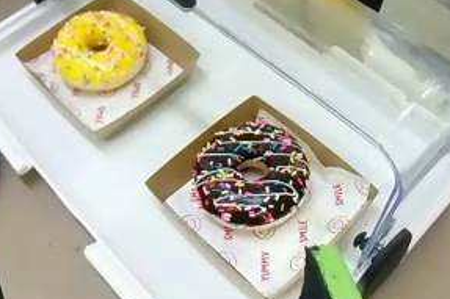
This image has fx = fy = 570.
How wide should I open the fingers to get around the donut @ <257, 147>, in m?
The donut @ <257, 147>: about 0.093 m.

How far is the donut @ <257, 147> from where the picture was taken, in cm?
That's 45.7 cm.

